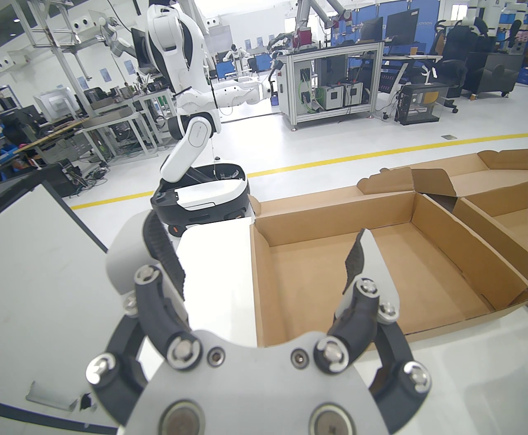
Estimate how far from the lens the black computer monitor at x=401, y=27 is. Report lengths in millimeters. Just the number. 2100
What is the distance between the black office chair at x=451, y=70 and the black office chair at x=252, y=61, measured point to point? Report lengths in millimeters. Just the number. 3721
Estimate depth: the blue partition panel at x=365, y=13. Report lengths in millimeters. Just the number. 2688
